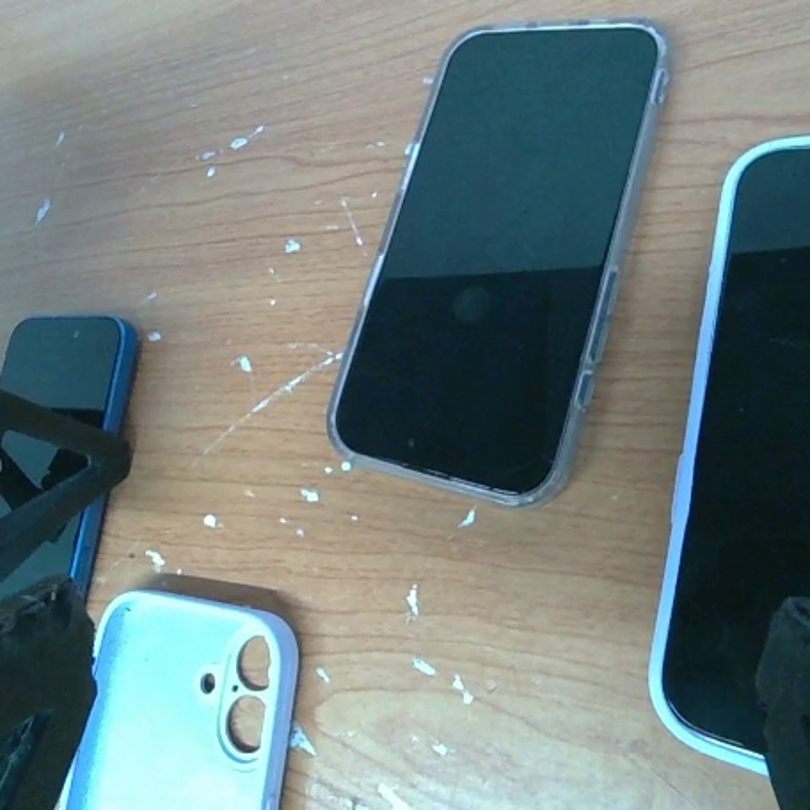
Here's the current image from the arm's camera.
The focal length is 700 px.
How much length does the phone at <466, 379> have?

around 0.15 m

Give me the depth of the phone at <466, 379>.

around 0.20 m

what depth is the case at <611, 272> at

around 0.19 m

